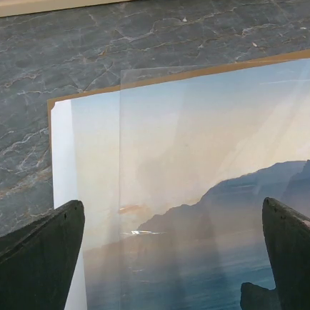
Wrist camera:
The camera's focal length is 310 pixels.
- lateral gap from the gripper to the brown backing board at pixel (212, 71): Right 4 centimetres.
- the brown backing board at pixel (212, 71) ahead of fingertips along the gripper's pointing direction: 17 centimetres.
